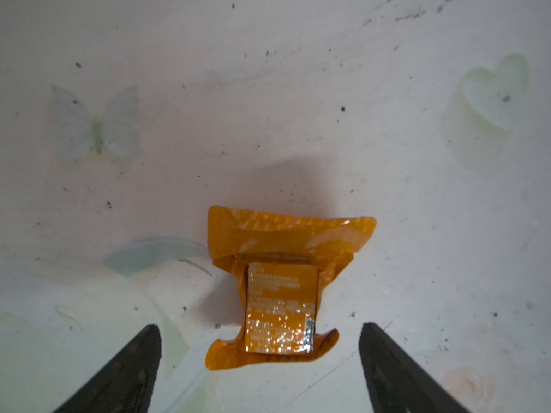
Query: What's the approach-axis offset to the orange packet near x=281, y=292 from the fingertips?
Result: 13 millimetres
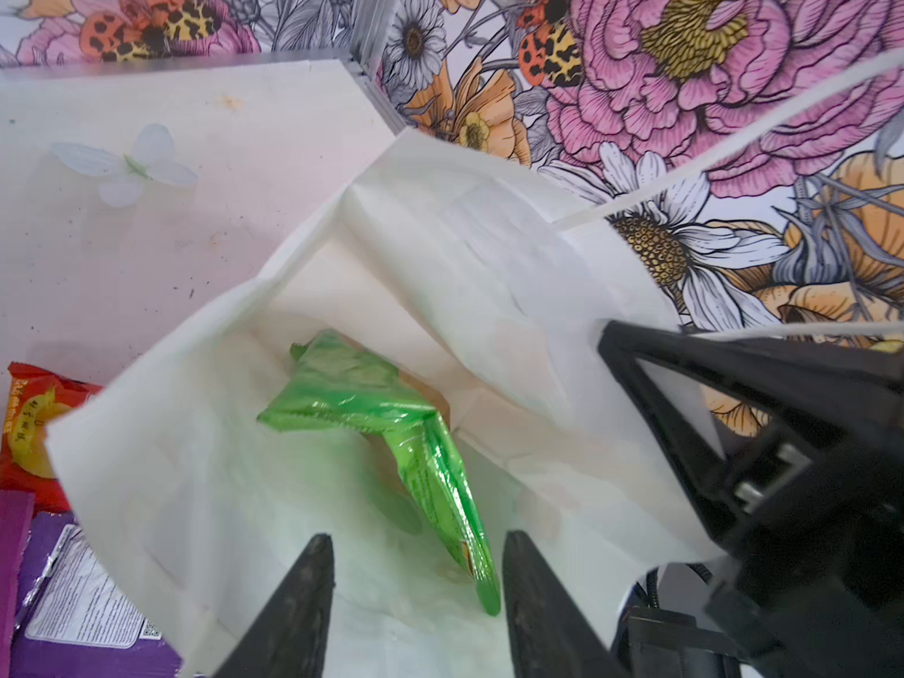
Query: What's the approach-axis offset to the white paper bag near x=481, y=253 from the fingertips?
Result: 111 millimetres
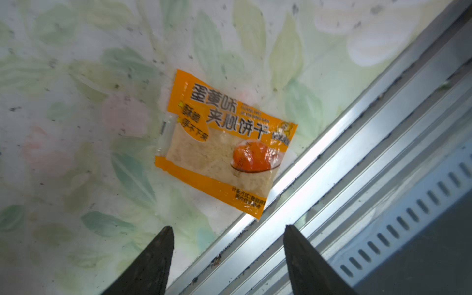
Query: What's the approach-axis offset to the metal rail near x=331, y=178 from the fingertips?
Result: 51 millimetres
